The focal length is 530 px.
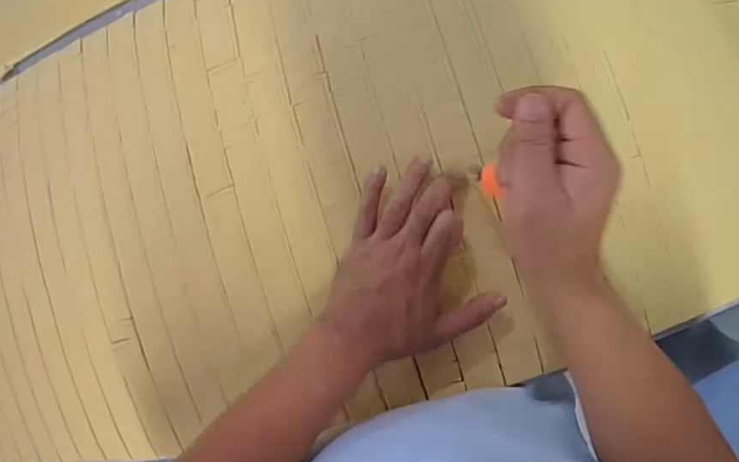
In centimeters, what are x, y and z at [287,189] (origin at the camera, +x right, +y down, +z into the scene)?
(-7.8, -3.9, 49.7)

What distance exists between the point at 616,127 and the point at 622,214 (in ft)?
0.28

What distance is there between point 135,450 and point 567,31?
25.44 inches

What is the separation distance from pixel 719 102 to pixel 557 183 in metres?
0.32

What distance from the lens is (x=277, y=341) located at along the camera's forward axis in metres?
0.50

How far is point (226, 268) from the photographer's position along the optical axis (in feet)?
1.64

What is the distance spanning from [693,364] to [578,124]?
539 mm

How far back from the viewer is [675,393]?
0.31 metres

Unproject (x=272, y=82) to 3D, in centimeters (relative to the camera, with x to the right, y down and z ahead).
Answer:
(-9.7, -14.4, 49.9)

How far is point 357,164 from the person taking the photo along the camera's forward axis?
1.598ft

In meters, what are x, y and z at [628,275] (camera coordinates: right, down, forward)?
(0.246, 0.044, 0.462)

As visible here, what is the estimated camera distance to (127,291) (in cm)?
51.7

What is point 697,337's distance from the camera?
0.65 metres

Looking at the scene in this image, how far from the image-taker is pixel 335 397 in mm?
392

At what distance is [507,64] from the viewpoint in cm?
47.5

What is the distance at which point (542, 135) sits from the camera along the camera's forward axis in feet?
0.96
